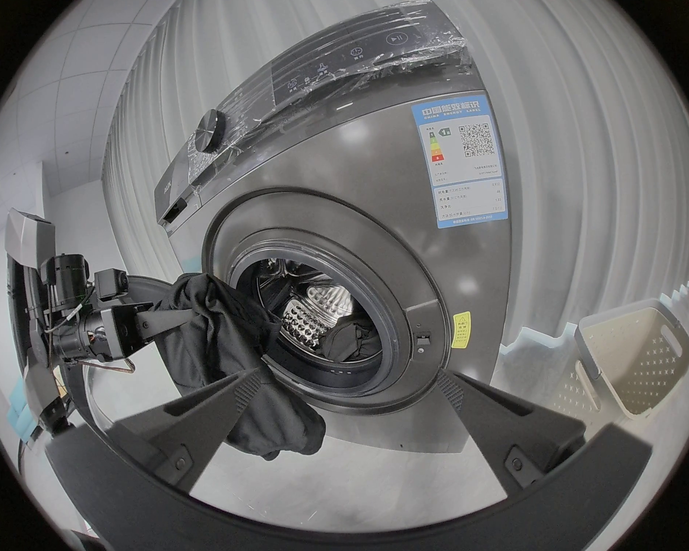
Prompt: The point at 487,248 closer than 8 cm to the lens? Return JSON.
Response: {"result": false}

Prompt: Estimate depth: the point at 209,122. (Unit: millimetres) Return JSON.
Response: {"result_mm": 165}

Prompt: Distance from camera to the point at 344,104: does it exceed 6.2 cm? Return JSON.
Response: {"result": true}

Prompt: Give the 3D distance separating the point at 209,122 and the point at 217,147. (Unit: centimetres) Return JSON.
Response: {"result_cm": 3.8}

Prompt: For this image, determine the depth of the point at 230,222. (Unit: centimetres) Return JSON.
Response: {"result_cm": 25.1}

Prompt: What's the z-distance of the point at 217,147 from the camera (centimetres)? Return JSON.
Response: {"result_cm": 18.3}

